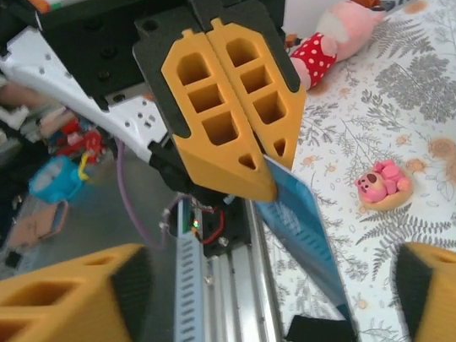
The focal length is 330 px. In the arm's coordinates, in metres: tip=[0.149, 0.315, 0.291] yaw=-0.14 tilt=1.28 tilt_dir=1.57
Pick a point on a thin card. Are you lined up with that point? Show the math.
Thin card: pixel (291, 217)
Where the gripper would land if it went straight down: (318, 303)
Gap right in the image ≈ 0.001 m
Gap up in the image ≈ 0.021 m
Image right, in the arm's axes = (cos(yaw), sin(yaw)) = (cos(-0.14), sin(-0.14)) = (0.990, -0.140)
Image up, in the arm's axes = (-sin(yaw), cos(yaw)) = (0.140, 0.990)
Move = gap right × image right + gap up × image up = 0.001 × (0.990, -0.140) + 0.021 × (0.140, 0.990) = (0.004, 0.021) m
New position = tip + move = (0.149, 0.315) + (0.004, 0.021) = (0.153, 0.336) m
Distance to move = √(0.004² + 0.021²) = 0.021 m
Lined up (within 0.02 m)? 0.021 ≥ 0.02, so no
